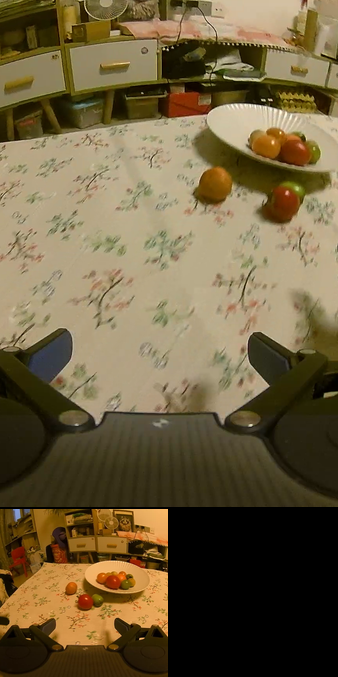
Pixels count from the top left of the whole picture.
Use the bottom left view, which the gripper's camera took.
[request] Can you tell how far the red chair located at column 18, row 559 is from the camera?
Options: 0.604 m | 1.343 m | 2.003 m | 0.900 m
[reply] 1.343 m
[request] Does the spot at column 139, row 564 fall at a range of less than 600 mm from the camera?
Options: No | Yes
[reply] No
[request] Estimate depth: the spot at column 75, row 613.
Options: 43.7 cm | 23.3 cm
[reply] 23.3 cm
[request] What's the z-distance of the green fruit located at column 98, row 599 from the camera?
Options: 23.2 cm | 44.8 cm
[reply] 23.2 cm
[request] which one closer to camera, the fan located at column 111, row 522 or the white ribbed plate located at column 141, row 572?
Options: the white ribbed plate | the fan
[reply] the white ribbed plate
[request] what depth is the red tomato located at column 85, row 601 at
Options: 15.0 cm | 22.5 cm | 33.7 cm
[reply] 22.5 cm
